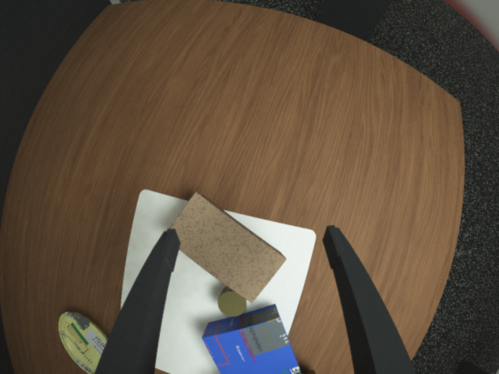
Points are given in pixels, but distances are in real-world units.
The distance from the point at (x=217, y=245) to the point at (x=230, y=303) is 3 in.
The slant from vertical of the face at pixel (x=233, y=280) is 90°.
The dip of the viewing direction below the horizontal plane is 82°.
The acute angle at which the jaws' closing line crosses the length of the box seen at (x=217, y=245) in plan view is 38°.
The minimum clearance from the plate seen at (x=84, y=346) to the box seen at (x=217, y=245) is 9 in.
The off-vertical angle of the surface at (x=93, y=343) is 90°.
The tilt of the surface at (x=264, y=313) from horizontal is 90°.
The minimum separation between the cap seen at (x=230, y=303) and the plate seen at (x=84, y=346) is 8 in.
